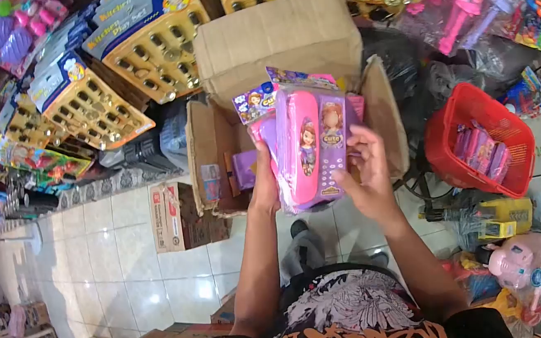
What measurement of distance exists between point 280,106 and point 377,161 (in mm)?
158

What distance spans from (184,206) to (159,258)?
0.798 m

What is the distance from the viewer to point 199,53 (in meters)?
0.566

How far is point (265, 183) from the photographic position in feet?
1.302

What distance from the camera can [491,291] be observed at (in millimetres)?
809

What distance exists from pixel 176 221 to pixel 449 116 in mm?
1050

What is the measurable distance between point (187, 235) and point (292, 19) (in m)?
0.865

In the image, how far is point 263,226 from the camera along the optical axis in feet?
1.367

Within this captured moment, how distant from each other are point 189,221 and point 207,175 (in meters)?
0.515

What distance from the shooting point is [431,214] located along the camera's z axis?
3.917 feet

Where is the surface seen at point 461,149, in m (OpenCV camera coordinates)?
(0.665, -0.088, 0.708)

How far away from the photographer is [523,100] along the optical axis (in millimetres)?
759

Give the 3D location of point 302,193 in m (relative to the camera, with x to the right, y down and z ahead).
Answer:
(0.045, 0.034, 0.349)

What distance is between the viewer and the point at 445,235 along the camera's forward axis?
1.230 metres

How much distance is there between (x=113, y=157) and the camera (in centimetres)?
129.2

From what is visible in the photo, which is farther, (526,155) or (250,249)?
(526,155)

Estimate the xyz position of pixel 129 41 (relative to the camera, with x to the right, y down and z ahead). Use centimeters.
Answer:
(-36.2, -31.8, 50.2)

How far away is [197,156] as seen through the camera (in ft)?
1.886

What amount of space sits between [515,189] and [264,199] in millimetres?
926
